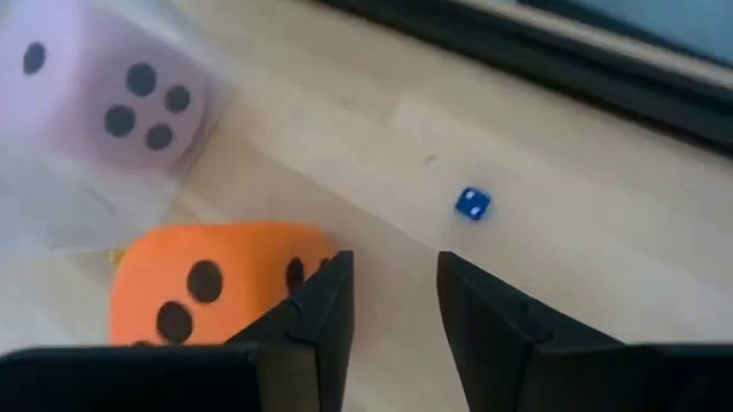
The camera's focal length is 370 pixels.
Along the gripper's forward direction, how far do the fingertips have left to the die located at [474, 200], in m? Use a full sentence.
Along the gripper's pointing direction, the die located at [474, 200] lies ahead of the fingertips by 0.077m.
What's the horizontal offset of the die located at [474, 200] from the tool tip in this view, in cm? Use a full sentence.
The side-to-side move that centers the gripper on the die located at [474, 200] is 4.4cm to the right.
